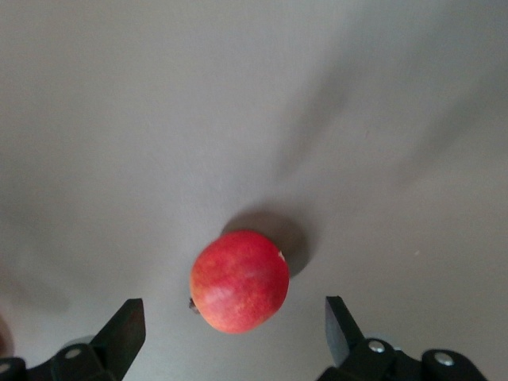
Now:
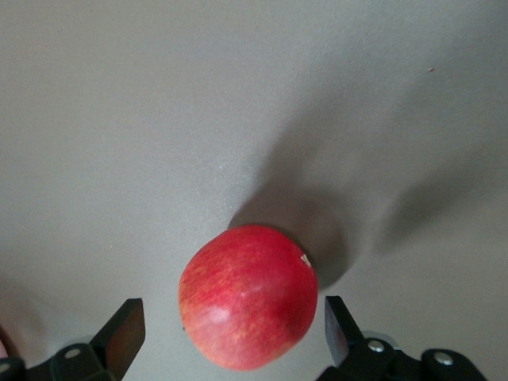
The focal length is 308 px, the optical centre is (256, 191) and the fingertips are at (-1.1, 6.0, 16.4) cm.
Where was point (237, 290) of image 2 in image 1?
[239, 277]
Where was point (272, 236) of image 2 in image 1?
[259, 240]
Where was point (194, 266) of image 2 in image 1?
[205, 260]
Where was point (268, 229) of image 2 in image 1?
[255, 234]
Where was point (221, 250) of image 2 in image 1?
[224, 249]
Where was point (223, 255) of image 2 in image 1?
[227, 253]
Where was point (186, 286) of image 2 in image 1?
[199, 275]
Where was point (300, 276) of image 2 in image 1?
[279, 266]
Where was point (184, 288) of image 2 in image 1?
[198, 276]
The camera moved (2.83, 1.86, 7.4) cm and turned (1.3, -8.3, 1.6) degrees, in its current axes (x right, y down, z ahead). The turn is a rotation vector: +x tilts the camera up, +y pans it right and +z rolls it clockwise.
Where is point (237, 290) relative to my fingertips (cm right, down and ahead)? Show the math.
Match in image 1: (239, 277)
Lens distortion: small
With the camera's turn undone = (239, 277) rotated by (-1.3, 8.3, -1.6) degrees = (286, 285)
Disparity in x = 286 - 237 = 49 px
Pixels from centre = 286 - 256 = 30 px
Depth = (focal length × move right - pixels from centre × move ahead) / disparity = (308 × 2.83 - 30 × 7.4) / 49 = (871.64 - 222) / 49 = 649.64 / 49 = 13.3 cm
Right of the camera = (x - centre x) × depth / focal length = (237 - 256) × 13.3 / 308 = -0.8 cm
Down from the camera = (y - centre y) × depth / focal length = (290 - 191) × 13.3 / 308 = 4.3 cm
From the fingertips = (right, down, depth) - fingertips = (-0.8, 4.3, 13.3) - (-1.1, 6.0, 16.4) = (0.3, -1.7, -3.1) cm
Is that point where the fingertips would close? no
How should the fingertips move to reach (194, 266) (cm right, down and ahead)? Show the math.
Match in image 1: (205, 260)
Lens distortion: small
With the camera's turn undone = (205, 260) rotated by (-1.3, 8.3, -1.6) degrees = (252, 267)
Disparity in x = 252 - 194 = 58 px
Pixels from centre = 252 - 256 = -4 px
Depth = (focal length × move right - pixels from centre × move ahead) / disparity = (308 × 2.83 - (-4) × 7.4) / 58 = (871.64 - (-29.6)) / 58 = 901.24 / 58 = 15.5 cm
Right of the camera = (x - centre x) × depth / focal length = (194 - 256) × 15.5 / 308 = -3.1 cm
Down from the camera = (y - centre y) × depth / focal length = (266 - 191) × 15.5 / 308 = 3.8 cm
From the fingertips = (right, down, depth) - fingertips = (-3.1, 3.8, 15.5) - (-1.1, 6.0, 16.4) = (-2.0, -2.2, -0.9) cm
Is that point where the fingertips would close? no
